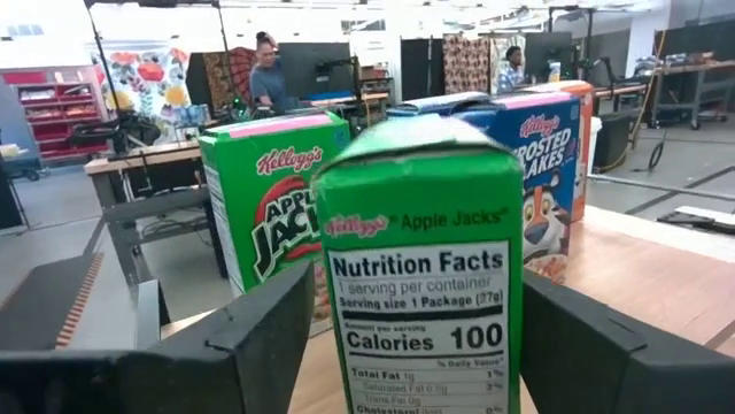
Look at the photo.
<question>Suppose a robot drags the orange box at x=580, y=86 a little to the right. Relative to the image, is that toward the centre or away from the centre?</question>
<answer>away from the centre</answer>
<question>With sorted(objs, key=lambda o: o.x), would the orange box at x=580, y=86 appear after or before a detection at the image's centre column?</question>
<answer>after</answer>
